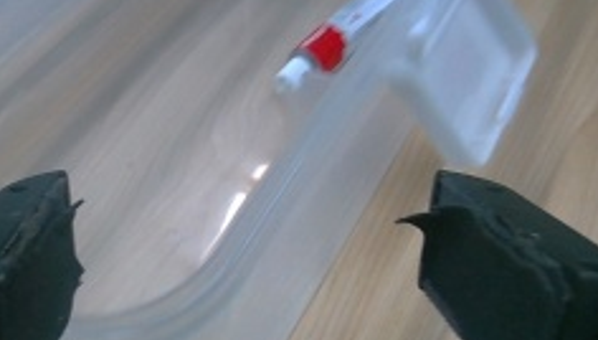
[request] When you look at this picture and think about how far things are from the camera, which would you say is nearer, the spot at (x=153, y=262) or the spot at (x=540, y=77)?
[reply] The spot at (x=153, y=262)
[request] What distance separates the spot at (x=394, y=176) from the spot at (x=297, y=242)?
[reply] 57 millimeters
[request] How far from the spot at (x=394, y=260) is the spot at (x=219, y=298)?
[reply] 75 millimeters
